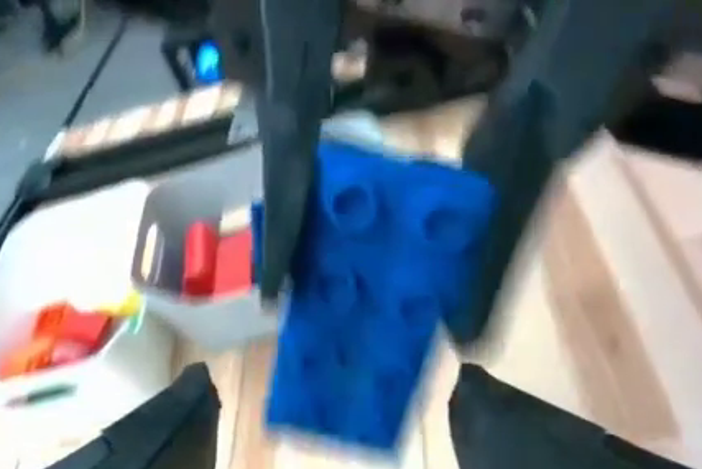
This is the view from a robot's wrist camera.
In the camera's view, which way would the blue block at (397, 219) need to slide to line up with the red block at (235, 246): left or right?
left

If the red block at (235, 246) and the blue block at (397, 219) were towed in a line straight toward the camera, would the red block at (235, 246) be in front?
no

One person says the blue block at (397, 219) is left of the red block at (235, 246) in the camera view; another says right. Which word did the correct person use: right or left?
right

